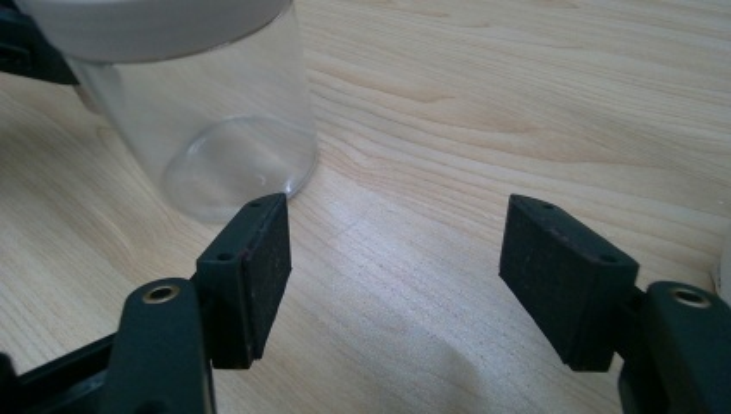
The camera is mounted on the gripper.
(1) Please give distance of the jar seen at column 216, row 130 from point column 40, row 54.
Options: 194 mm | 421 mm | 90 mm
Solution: 90 mm
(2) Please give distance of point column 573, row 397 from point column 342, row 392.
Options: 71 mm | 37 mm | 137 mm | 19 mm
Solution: 71 mm
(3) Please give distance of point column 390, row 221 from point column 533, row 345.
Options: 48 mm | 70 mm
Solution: 70 mm
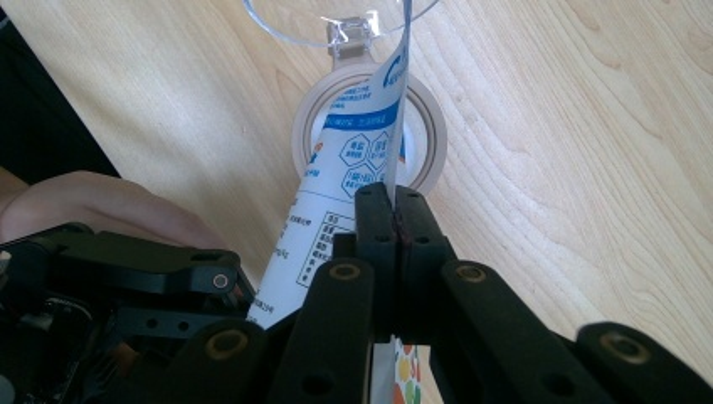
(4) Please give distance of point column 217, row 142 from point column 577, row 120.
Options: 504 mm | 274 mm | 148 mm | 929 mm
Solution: 274 mm
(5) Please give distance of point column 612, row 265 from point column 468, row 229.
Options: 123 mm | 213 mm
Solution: 123 mm
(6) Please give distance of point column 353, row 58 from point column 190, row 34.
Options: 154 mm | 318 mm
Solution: 154 mm
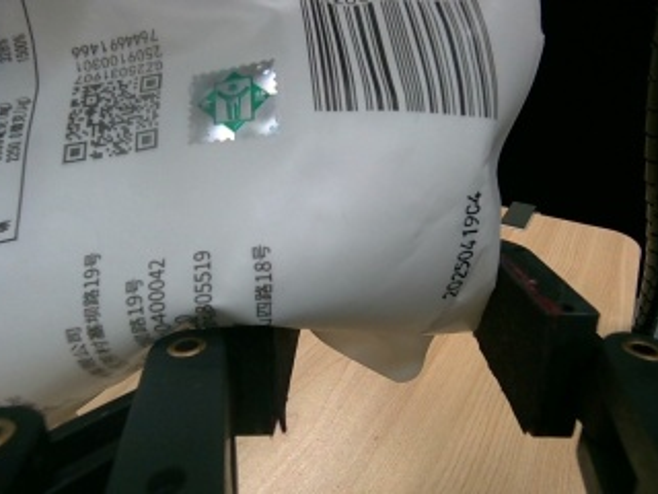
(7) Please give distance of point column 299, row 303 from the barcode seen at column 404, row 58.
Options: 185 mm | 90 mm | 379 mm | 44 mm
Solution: 44 mm
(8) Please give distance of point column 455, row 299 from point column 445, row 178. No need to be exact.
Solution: 23 mm
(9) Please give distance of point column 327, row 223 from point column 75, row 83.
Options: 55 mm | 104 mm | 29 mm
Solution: 55 mm
